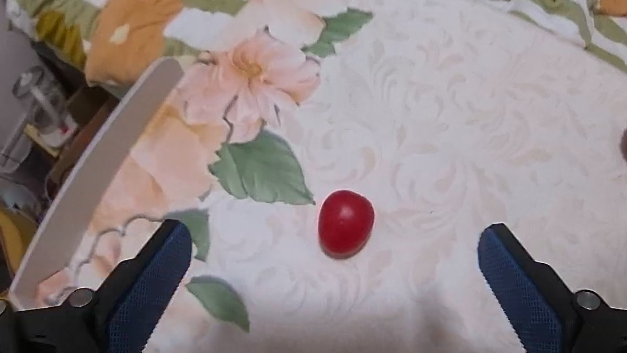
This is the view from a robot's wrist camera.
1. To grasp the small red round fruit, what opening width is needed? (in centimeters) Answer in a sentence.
The breadth of the small red round fruit is about 2.9 cm.
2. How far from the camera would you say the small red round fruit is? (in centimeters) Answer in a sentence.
The camera depth at the small red round fruit is 17.9 cm.
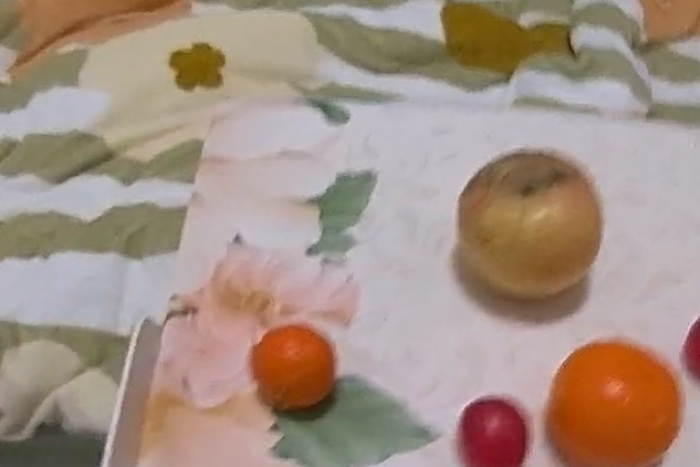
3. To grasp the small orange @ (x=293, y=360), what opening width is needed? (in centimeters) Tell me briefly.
The breadth of the small orange @ (x=293, y=360) is about 3.5 cm.
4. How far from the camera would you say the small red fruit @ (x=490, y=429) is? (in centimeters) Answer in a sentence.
The camera depth at the small red fruit @ (x=490, y=429) is 26.5 cm.
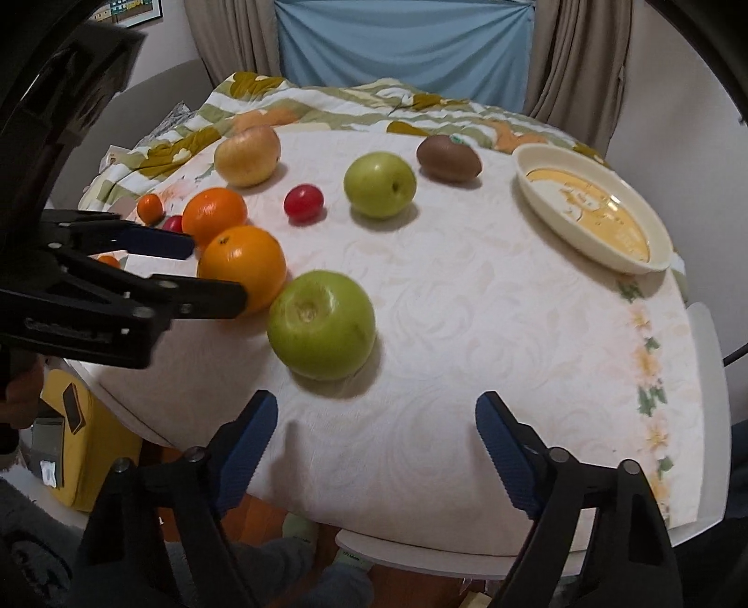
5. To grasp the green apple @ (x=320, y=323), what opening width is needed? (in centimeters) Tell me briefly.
The breadth of the green apple @ (x=320, y=323) is about 4.9 cm.
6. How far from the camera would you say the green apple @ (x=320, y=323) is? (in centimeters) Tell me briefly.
The camera depth at the green apple @ (x=320, y=323) is 11.7 cm.
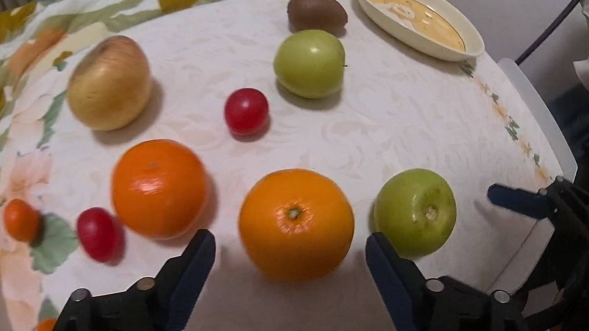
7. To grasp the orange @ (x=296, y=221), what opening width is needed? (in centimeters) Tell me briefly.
The breadth of the orange @ (x=296, y=221) is about 5.6 cm.
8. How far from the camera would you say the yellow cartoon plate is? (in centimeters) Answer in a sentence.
The camera depth at the yellow cartoon plate is 29.1 cm.
